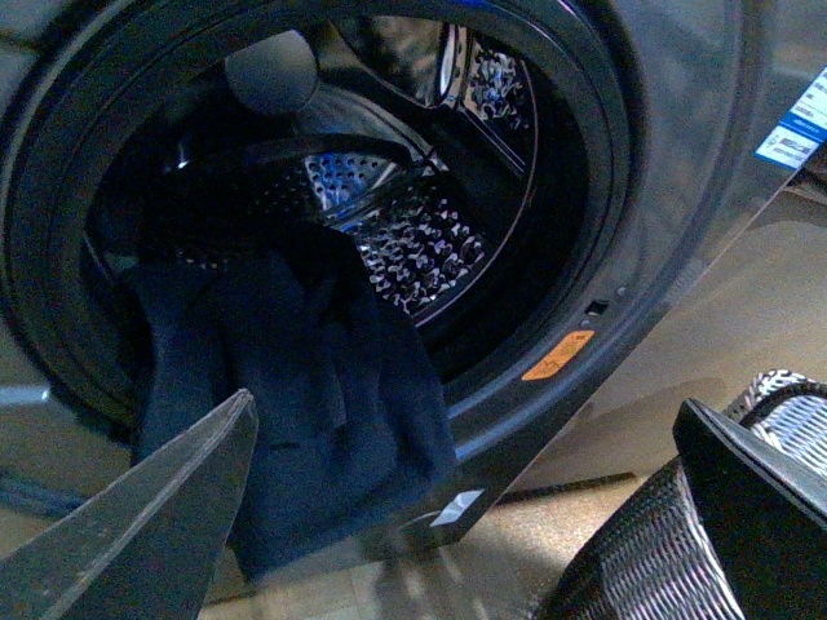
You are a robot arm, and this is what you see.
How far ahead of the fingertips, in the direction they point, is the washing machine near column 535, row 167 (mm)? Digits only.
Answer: 300
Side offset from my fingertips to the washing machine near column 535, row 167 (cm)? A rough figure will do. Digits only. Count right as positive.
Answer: 8
